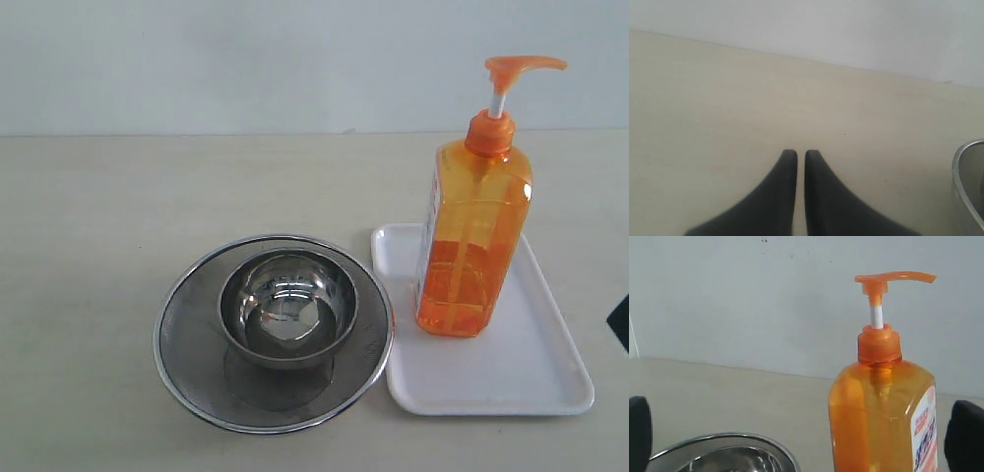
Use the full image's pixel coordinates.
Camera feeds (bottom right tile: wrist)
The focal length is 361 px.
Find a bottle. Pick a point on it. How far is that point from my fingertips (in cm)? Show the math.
Where the fingertips would meet: at (803, 421), depth: about 12.0 cm
Bottle: at (880, 437), depth: about 28.4 cm
Ahead = object depth - fingertip depth = 28.4 - 12.0 = 16.4 cm
Right of the fingertips: about 5.9 cm
Down from the fingertips: about 5.6 cm
Total distance = sqrt(ahead^2 + right^2 + down^2) = sqrt(16.4^2 + 5.9^2 + 5.6^2) = 18.3 cm
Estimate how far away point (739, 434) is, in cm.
48.3
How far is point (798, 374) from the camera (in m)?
0.83
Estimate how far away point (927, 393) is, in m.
0.29
